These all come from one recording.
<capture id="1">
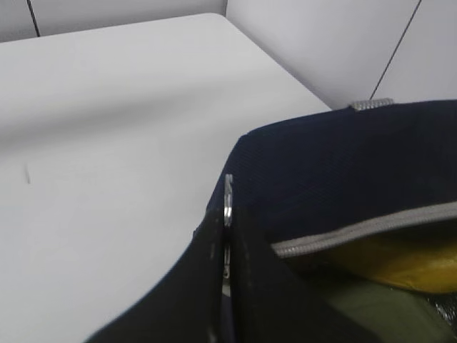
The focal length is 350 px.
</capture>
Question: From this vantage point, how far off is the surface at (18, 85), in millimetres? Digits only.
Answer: 531

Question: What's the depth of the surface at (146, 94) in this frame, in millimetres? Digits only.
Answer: 552

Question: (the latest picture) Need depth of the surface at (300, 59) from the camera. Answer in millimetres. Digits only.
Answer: 649

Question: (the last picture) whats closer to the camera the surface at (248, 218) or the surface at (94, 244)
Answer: surface at (248, 218)

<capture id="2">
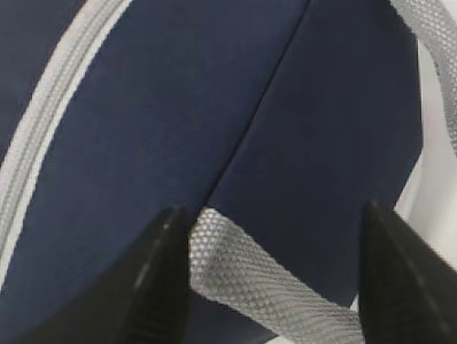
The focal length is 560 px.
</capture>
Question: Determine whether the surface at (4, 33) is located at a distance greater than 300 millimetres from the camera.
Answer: No

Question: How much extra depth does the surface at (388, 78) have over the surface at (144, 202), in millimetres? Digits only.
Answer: 48

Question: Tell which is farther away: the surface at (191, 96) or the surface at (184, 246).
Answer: surface at (191, 96)

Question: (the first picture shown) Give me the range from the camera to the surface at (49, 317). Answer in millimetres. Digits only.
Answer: 307

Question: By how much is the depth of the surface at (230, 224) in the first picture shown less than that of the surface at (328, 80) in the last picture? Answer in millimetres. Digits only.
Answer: 73

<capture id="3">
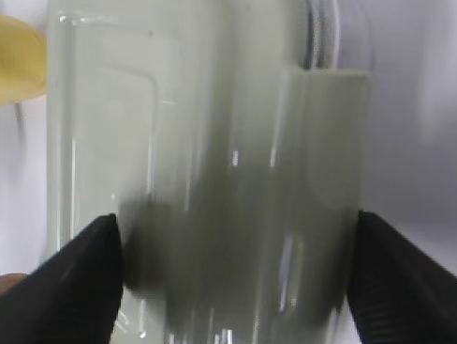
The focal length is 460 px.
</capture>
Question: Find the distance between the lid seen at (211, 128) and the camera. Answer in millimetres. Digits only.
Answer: 100

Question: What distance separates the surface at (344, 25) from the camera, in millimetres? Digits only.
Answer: 141

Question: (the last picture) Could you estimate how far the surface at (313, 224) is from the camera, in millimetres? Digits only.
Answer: 103

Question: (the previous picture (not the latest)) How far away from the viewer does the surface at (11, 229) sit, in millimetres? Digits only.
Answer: 166

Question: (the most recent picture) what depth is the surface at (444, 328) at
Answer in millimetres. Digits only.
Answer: 72

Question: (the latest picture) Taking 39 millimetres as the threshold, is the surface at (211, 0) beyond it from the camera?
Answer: Yes

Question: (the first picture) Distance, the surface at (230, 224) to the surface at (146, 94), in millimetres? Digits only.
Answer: 482

